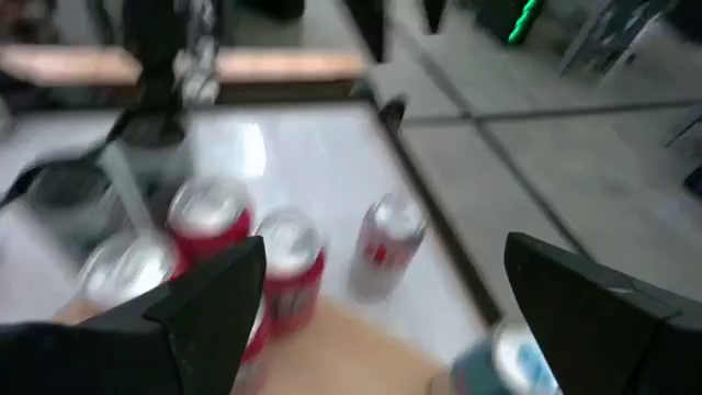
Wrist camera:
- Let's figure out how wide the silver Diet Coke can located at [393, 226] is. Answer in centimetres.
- Looks like 6.1 cm.
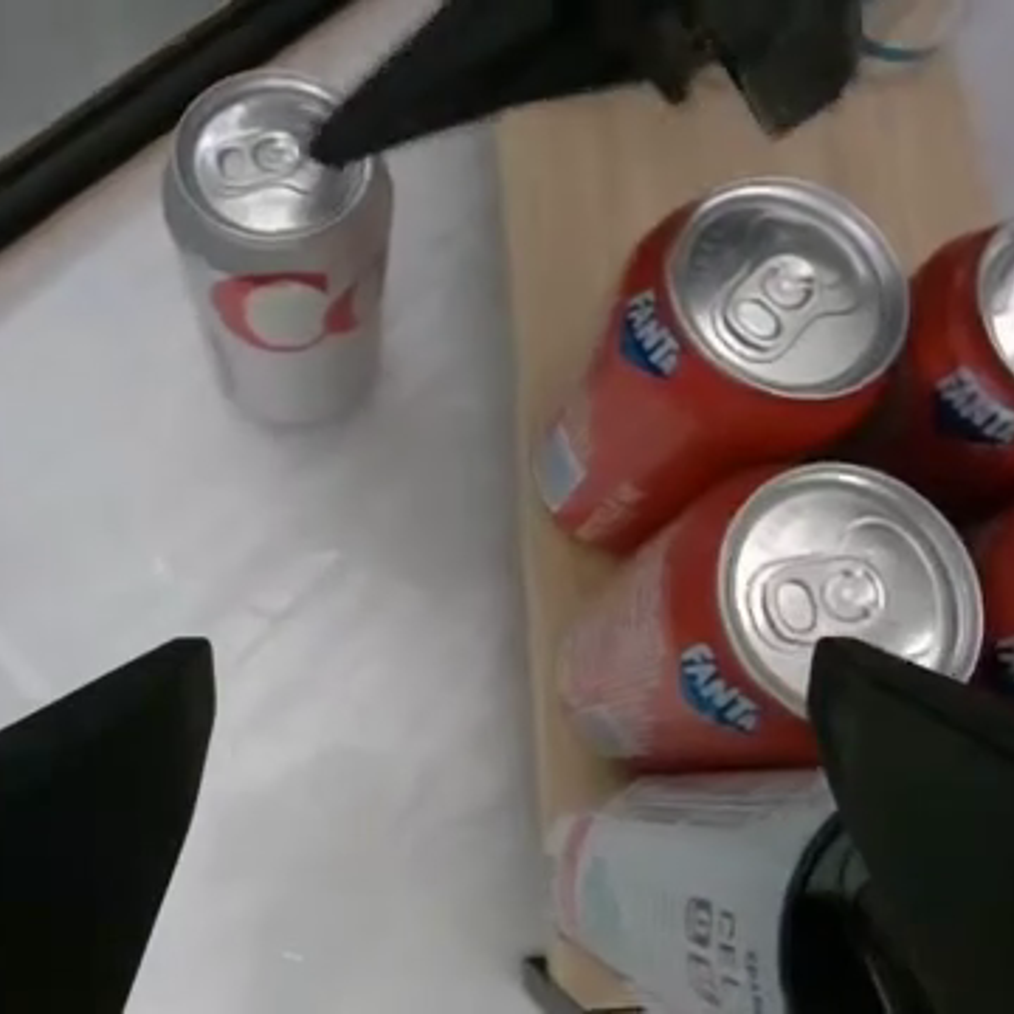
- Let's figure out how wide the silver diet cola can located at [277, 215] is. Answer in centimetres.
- Looks like 5.7 cm.
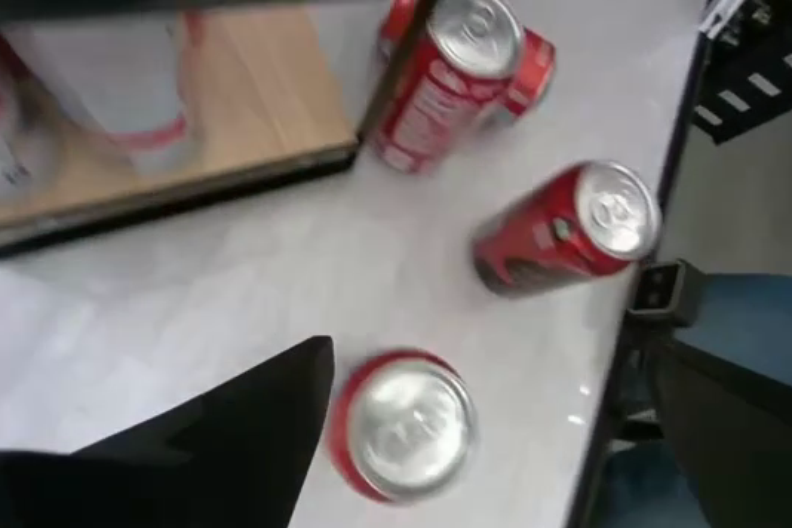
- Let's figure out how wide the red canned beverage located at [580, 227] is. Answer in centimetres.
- Looks like 5.6 cm.
